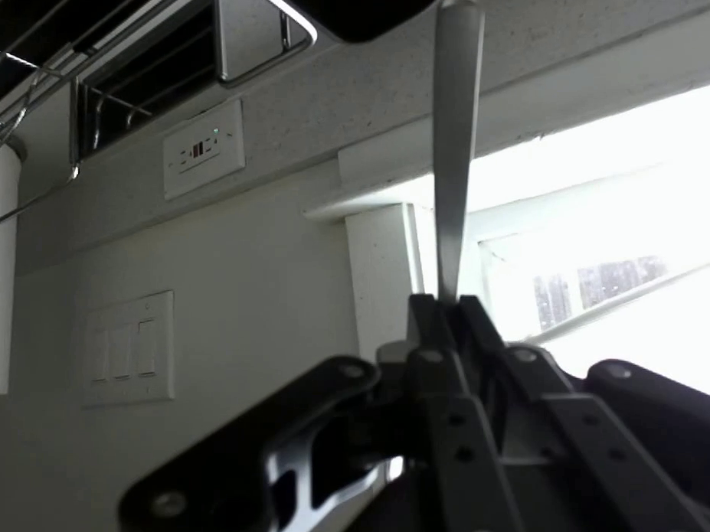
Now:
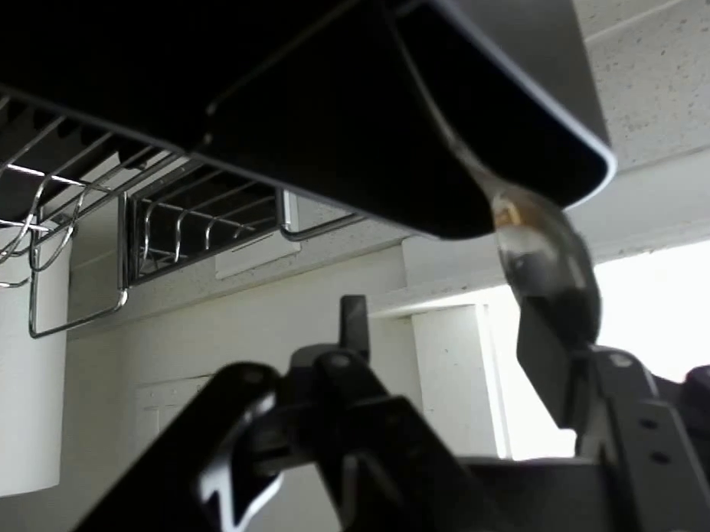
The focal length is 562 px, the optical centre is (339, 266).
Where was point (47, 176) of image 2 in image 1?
[1, 53]
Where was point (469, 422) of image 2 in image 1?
[393, 306]
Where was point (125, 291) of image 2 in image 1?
[76, 166]
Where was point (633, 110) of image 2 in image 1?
[534, 23]
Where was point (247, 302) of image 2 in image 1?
[195, 221]
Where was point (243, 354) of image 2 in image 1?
[190, 269]
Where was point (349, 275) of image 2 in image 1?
[290, 188]
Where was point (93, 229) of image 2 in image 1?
[43, 155]
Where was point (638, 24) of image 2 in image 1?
out of view
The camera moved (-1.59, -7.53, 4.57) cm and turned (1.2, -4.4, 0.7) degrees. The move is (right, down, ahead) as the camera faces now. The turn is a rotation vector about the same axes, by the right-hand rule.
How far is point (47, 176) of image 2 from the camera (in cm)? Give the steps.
In image 1: (1, 53)
Lens distortion: small
Corrected for the turn = (1, 53) rotated by (-1.2, 4.4, -0.7) degrees = (57, 79)
Disparity in y = 79 - 176 = -97 px
Pixels from centre = 79 - 266 = -187 px
Depth = (focal length * move down - pixels from centre * move ahead) / disparity = (562 * (-7.53) - (-187) * 4.57) / (-97) = (-4231.86 - (-854.59)) / (-97) = -3377.27 / (-97) = 34.8 cm
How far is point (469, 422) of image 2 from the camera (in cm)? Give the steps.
In image 1: (393, 306)
Lens distortion: small
Corrected for the turn = (393, 306) rotated by (-1.2, 4.4, -0.7) degrees = (438, 317)
Disparity in y = 317 - 422 = -105 px
Pixels from centre = 317 - 266 = 51 px
Depth = (focal length * move down - pixels from centre * move ahead) / disparity = (562 * (-7.53) - 51 * 4.57) / (-105) = (-4231.86 - 233.07) / (-105) = -4464.93 / (-105) = 42.5 cm
